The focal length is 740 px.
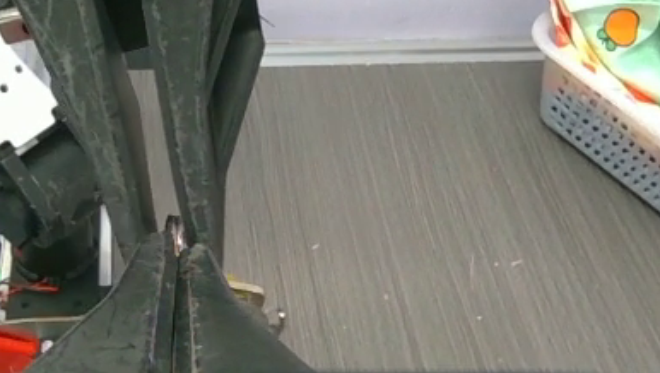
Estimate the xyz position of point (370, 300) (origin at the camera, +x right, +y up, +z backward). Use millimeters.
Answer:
(29, -90, -604)

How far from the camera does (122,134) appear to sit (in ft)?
0.50

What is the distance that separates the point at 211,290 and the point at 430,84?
68.2 centimetres

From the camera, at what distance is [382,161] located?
2.295 ft

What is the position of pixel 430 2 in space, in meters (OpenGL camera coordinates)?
(0.106, 0.204, -0.847)

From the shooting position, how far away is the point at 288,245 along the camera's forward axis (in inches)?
24.56

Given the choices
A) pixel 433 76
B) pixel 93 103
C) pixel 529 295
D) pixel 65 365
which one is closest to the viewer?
pixel 65 365

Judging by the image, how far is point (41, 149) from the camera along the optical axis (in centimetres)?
45.6

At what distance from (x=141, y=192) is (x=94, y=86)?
2.5 centimetres

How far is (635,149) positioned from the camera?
2.225 ft

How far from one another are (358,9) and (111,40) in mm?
702

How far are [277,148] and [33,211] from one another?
0.909 feet

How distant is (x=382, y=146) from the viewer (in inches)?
28.03

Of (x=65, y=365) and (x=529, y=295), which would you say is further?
(x=529, y=295)

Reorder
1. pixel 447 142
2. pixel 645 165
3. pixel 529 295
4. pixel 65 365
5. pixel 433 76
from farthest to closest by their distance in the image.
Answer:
pixel 433 76, pixel 447 142, pixel 645 165, pixel 529 295, pixel 65 365

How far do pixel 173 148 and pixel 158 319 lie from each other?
62 millimetres

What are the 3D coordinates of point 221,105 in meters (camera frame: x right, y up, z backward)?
(-0.028, 0.021, -0.185)

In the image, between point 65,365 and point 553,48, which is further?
point 553,48

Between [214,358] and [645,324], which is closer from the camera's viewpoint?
[214,358]

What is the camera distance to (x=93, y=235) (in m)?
0.56

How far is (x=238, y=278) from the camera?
1.960 ft

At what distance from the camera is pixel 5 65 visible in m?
0.45

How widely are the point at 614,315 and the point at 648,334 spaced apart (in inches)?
1.06
